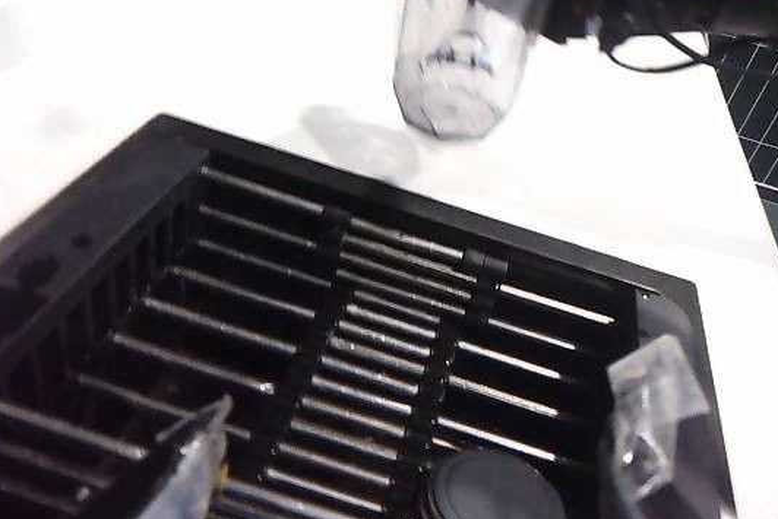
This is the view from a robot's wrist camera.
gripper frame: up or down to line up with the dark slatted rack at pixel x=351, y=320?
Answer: down
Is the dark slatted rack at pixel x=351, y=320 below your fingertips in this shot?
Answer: no
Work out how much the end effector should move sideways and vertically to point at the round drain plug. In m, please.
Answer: 0.014 to the right; 0.241 down
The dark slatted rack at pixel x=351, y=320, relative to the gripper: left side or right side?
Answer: left
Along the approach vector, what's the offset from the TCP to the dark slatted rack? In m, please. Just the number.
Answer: 0.280
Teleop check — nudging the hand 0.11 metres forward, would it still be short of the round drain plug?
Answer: yes
